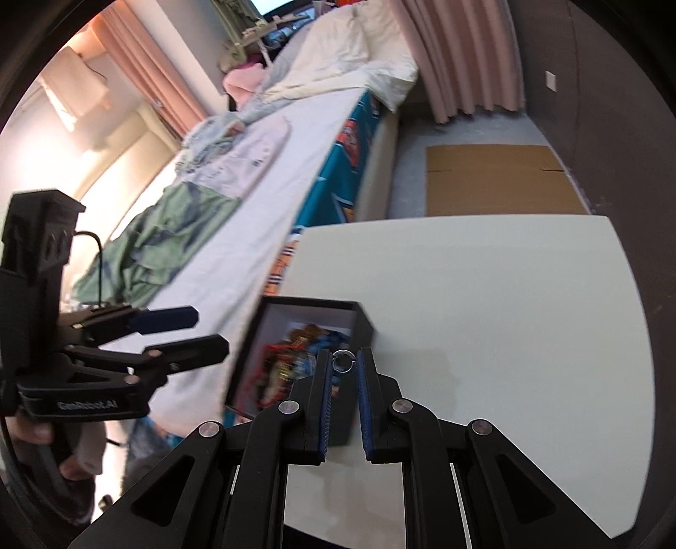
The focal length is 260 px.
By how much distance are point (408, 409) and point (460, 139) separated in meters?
1.453

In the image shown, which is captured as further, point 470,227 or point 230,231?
point 230,231

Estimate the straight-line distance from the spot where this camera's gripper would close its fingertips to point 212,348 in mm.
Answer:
77

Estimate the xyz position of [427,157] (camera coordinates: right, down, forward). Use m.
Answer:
(0.420, -0.648, 1.101)

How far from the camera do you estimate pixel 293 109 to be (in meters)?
0.870

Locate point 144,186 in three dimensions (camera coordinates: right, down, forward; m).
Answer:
(-1.651, -0.872, 1.589)

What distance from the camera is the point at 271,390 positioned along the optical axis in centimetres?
22.6

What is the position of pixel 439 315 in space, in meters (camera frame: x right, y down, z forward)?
(0.093, 0.024, 0.234)

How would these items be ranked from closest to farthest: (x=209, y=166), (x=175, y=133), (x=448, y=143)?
1. (x=209, y=166)
2. (x=448, y=143)
3. (x=175, y=133)

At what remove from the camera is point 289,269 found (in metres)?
0.342

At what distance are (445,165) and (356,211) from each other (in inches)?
27.75

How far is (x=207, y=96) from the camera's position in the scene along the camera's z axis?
56.29 inches

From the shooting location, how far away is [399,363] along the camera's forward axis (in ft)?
0.742

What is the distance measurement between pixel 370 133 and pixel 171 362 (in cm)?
89.5

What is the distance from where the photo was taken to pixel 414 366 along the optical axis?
0.219 metres

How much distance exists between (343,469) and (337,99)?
3.323 feet

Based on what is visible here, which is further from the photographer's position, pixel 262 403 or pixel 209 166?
pixel 209 166

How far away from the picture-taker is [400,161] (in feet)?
3.778

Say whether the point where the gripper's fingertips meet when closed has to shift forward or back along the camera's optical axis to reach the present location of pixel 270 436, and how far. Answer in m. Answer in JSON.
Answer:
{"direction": "back", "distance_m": 0.063}

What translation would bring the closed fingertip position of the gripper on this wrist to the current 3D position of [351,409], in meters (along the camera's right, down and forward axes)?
(0.007, 0.060, 0.067)

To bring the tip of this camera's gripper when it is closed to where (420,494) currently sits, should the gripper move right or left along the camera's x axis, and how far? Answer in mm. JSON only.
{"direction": "right", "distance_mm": 17}

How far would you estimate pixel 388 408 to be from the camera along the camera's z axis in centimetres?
7.7

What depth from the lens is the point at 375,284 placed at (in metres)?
0.280

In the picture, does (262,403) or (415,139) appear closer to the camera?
(262,403)

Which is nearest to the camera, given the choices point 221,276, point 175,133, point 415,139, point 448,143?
point 221,276

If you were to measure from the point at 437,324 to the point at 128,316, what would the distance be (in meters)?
0.263

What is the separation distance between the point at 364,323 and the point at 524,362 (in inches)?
5.82
